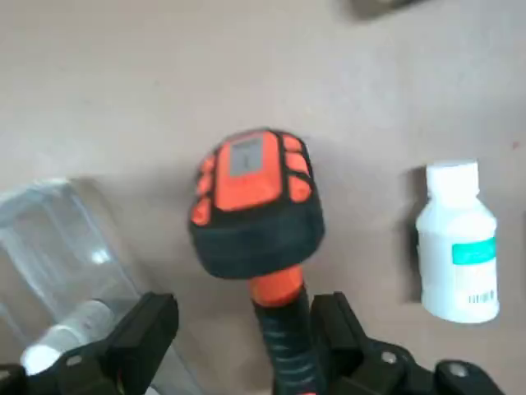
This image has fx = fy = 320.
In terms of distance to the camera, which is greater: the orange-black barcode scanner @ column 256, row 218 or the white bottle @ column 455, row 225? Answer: white bottle
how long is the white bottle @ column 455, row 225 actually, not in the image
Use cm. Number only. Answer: 10.1
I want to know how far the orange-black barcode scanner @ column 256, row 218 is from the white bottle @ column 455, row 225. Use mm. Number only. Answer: 130
